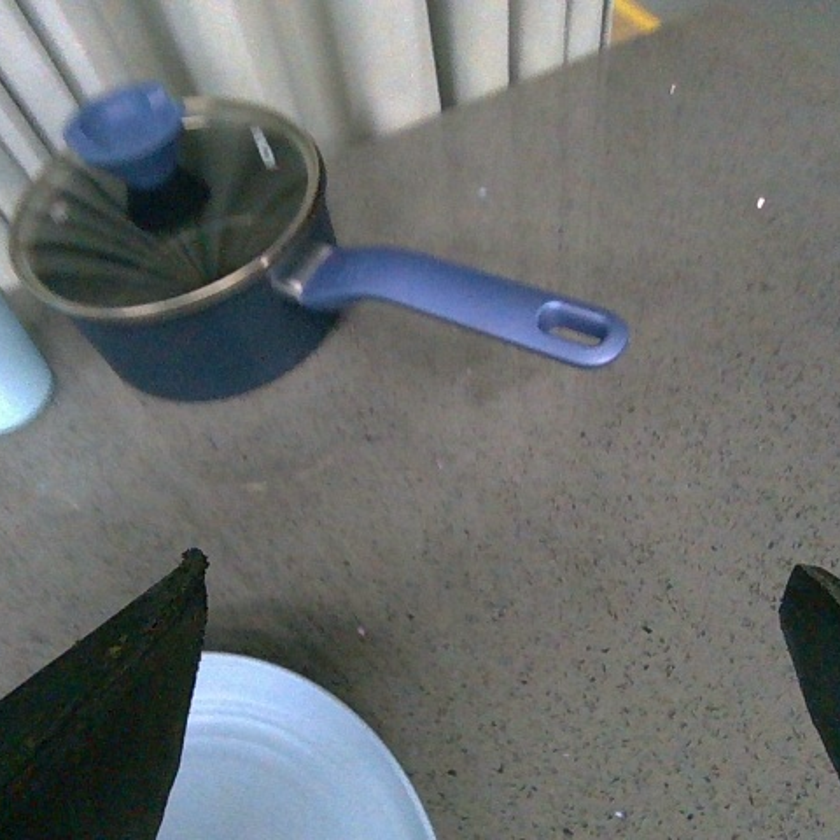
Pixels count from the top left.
(1) Horizontal alignment with the light blue plate at (280,770) requires moving which way, left or right?
Solution: Left.
(2) Guess how far the light blue plate at (280,770) is from the lens. I need it in inches.
Solution: 11.1 in.
